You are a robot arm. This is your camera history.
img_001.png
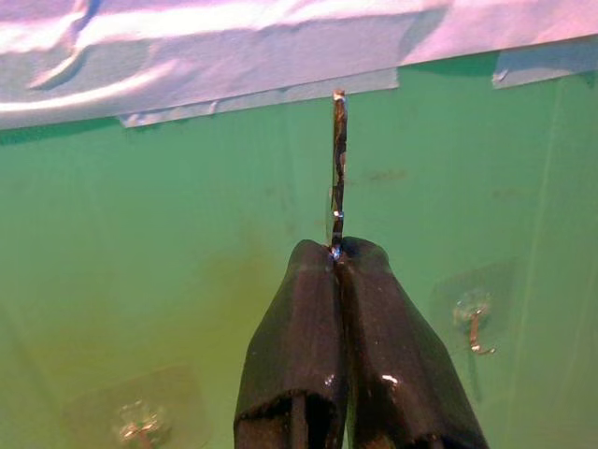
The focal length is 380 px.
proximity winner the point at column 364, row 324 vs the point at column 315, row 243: point at column 364, row 324
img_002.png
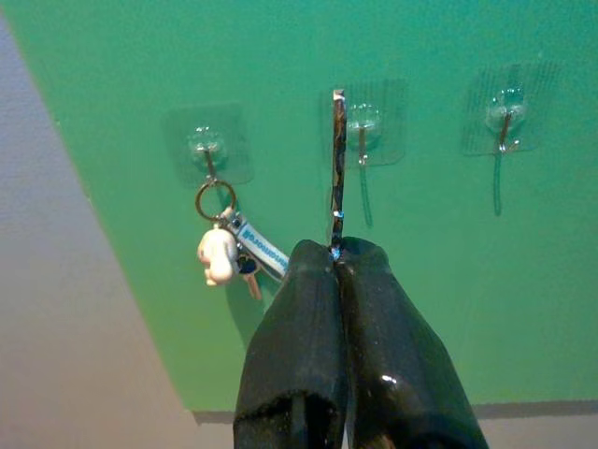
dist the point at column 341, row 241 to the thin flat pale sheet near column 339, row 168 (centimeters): 2.0
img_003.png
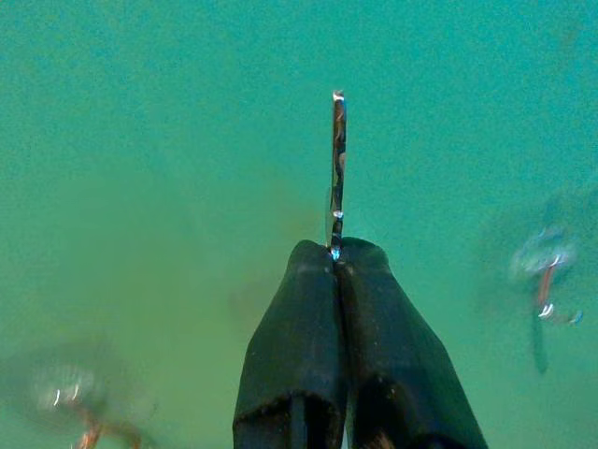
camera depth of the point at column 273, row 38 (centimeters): 9.3
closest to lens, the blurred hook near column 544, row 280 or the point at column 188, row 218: point at column 188, row 218
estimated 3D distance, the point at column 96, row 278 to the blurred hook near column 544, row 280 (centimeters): 16.6
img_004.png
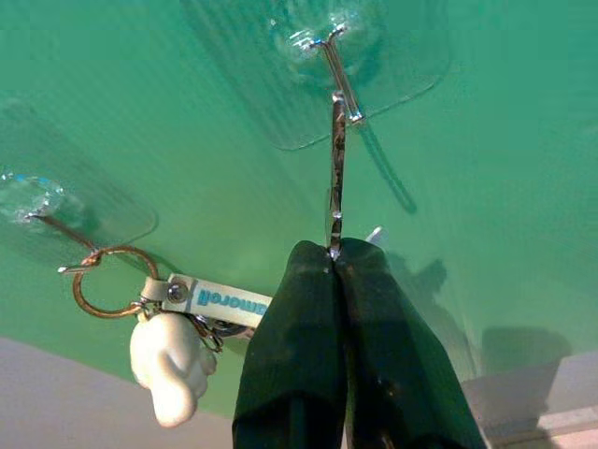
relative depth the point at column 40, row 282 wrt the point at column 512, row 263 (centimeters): -3.4
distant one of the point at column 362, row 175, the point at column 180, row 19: point at column 362, row 175
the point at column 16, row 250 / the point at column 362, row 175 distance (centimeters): 12.2
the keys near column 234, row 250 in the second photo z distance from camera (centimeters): 25.0
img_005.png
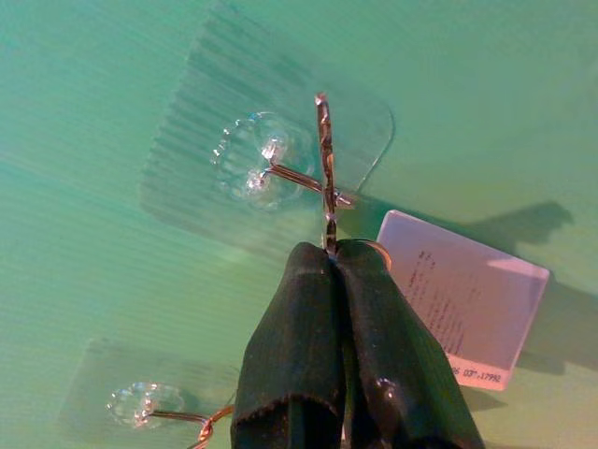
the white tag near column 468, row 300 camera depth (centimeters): 14.6
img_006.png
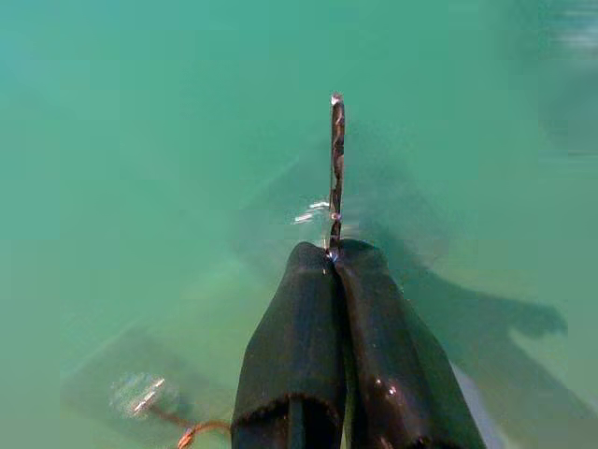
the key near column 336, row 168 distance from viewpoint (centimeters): 10.2
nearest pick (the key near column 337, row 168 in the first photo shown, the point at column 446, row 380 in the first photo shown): point at column 446, row 380 in the first photo shown
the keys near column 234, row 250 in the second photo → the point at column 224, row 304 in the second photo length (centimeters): 9.3
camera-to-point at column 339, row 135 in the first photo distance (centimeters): 10.2
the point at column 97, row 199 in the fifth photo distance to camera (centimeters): 9.7
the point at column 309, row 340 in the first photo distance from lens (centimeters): 6.0
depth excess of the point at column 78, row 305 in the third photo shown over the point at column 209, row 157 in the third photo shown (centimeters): 2.5
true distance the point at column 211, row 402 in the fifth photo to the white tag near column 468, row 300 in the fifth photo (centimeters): 10.8
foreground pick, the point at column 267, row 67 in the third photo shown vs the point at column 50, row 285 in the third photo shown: point at column 267, row 67 in the third photo shown
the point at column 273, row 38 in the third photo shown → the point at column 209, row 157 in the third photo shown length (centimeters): 3.6
